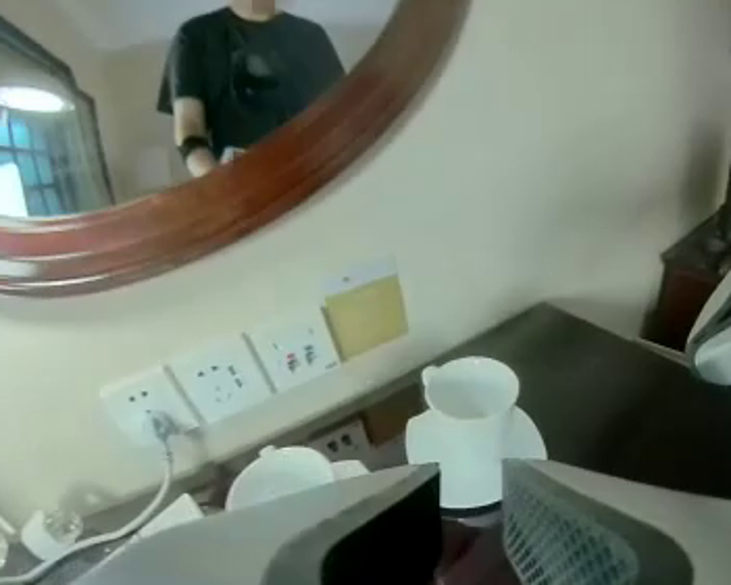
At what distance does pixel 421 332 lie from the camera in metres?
0.46

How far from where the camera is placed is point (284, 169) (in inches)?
12.24

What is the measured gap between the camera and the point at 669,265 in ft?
2.45

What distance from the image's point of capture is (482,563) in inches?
7.90

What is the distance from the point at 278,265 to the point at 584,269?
616mm

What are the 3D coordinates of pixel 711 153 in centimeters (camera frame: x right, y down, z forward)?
(143.8, -66.6, 77.3)

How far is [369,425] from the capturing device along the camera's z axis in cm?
38.8

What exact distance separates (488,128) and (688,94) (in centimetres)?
96.2

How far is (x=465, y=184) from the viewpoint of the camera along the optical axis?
41.2 centimetres

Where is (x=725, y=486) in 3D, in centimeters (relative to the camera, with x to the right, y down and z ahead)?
(33.5, 19.9, 14.3)

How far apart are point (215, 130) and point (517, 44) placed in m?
0.42

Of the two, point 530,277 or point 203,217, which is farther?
point 530,277

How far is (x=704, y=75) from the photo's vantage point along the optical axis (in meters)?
0.60

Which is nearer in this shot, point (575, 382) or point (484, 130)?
point (575, 382)

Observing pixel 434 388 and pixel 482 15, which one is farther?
pixel 482 15

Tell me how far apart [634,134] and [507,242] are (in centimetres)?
49.1

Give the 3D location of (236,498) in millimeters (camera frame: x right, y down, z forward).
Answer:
(-105, 150, 216)

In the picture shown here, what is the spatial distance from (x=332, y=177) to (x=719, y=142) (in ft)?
5.90

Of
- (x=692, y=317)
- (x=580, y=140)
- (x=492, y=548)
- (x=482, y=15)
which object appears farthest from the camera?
(x=692, y=317)

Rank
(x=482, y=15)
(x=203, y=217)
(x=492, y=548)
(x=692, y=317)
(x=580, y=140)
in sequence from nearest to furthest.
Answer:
(x=492, y=548) < (x=203, y=217) < (x=482, y=15) < (x=580, y=140) < (x=692, y=317)

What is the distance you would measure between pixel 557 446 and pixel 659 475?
115mm

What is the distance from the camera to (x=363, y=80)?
1.009ft

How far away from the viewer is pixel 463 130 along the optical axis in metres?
0.39
